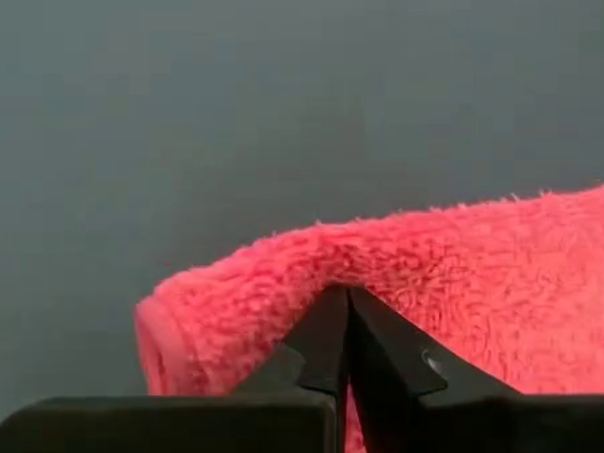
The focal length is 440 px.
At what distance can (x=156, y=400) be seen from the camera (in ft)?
0.117

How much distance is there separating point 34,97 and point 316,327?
108mm

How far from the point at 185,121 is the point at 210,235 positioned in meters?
0.036

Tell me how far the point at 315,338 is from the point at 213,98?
0.294 feet

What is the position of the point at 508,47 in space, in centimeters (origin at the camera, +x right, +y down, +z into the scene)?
(7.4, -6.4, 15.5)

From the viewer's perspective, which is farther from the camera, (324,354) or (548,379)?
(548,379)

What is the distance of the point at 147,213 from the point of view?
12.8 centimetres

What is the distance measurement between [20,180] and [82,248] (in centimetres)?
2.6

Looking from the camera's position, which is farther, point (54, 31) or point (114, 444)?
point (54, 31)

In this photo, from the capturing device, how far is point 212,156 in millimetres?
134

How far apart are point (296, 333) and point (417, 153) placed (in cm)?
8.8

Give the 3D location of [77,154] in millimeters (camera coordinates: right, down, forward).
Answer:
(-66, -21, 127)

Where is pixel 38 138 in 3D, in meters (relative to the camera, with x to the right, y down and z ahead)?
(-0.076, -0.025, 0.125)

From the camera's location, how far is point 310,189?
0.448 ft

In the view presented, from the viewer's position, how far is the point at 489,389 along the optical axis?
5.9 centimetres

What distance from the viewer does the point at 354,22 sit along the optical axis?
147 millimetres

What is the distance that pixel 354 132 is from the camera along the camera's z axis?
0.465ft

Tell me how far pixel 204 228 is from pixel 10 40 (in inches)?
3.06

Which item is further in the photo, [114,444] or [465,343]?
[465,343]

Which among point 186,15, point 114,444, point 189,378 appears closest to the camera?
point 114,444

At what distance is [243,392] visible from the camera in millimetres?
58

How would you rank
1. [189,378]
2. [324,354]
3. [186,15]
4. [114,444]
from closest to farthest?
[114,444] < [324,354] < [189,378] < [186,15]

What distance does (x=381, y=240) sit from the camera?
11.3 centimetres
